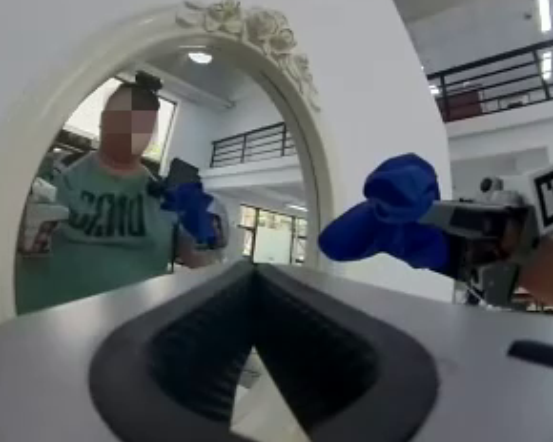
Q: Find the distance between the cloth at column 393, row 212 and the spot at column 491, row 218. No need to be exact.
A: approx. 101 mm
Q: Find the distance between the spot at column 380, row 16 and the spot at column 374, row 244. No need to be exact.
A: approx. 1134 mm
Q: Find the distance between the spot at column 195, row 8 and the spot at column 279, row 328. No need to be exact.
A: approx. 377 mm
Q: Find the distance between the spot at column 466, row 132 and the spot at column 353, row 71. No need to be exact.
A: approx. 3358 mm
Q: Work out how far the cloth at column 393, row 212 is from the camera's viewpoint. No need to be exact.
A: approx. 273 mm
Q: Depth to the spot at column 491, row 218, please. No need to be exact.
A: approx. 261 mm
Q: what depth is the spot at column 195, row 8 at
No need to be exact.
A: approx. 294 mm
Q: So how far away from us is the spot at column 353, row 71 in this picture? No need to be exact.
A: approx. 690 mm
